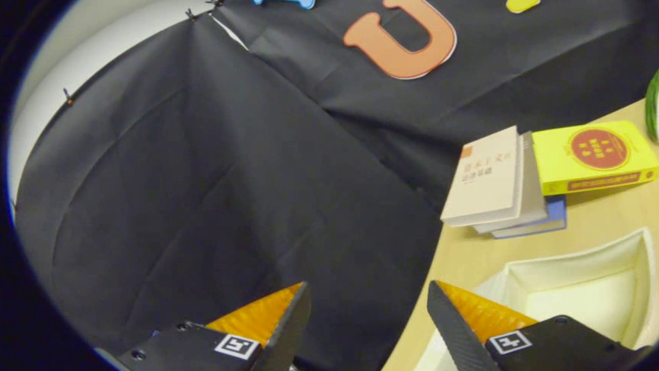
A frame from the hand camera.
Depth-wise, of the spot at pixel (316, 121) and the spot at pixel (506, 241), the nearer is the spot at pixel (506, 241).
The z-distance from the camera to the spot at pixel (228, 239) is 76.7 cm.
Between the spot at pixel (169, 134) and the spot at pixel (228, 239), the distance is 49.4 cm.
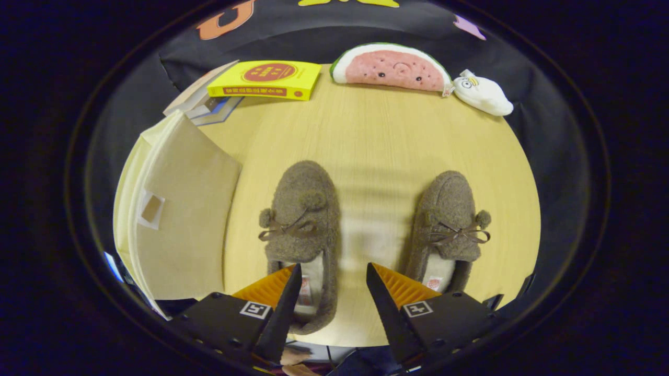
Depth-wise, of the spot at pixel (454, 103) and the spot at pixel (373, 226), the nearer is the spot at pixel (373, 226).
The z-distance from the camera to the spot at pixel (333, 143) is 26.3 cm.
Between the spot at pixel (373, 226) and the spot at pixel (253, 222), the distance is 16.3 cm.
